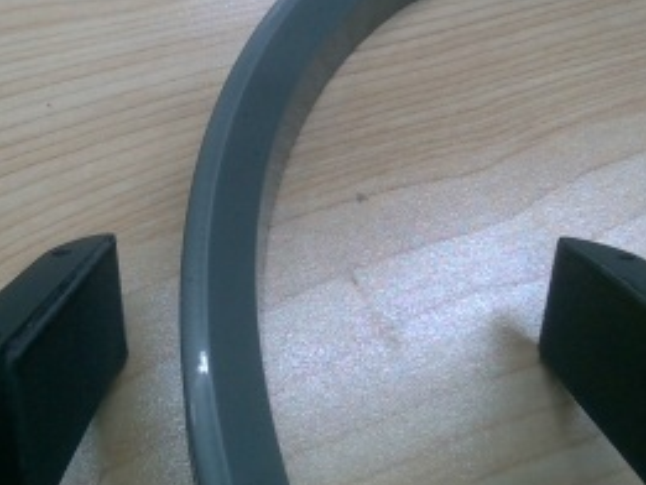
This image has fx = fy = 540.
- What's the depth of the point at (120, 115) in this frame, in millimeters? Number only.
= 128
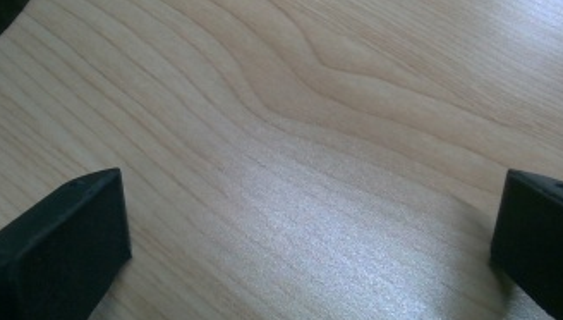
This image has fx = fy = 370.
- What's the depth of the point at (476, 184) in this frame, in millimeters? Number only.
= 110
